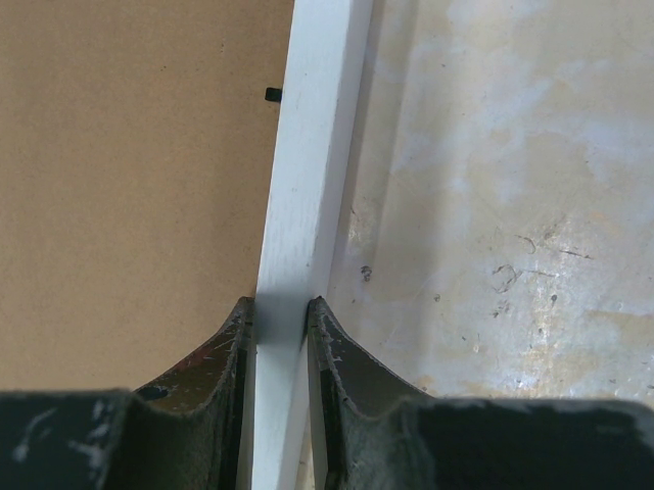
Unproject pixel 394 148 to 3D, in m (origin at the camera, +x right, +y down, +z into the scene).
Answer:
(0.023, -0.033, 0.151)

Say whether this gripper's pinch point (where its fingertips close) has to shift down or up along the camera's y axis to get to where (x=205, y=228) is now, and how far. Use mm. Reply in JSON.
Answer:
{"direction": "up", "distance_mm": 28}

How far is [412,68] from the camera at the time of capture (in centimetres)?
14.7

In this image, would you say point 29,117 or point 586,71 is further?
point 29,117

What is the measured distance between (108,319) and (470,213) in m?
0.14

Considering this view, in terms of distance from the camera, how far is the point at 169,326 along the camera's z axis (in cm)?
16.4

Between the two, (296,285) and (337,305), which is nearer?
(296,285)

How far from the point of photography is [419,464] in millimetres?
31

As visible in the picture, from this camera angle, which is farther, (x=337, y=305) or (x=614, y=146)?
(x=337, y=305)

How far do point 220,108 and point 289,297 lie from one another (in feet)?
0.23

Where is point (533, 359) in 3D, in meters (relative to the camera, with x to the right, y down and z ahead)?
(0.068, 0.038, 0.148)

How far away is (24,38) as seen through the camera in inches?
6.36

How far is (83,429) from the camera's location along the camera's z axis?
0.03 m

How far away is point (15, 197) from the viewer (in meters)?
0.17

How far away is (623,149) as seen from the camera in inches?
5.32

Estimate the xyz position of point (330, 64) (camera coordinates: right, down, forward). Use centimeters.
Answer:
(0.1, -5.3, 13.0)

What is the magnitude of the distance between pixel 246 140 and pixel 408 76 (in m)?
0.06

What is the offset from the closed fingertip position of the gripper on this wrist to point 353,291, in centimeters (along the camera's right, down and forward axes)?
(2.3, -0.5, 1.3)

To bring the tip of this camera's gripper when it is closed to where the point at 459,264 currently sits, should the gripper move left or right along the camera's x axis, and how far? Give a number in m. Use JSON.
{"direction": "right", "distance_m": 0.058}

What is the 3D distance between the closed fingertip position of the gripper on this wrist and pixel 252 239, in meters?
0.03

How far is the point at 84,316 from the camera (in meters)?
0.17

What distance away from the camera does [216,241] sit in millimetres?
156

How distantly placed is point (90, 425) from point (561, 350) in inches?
5.87

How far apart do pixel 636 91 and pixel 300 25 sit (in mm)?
99
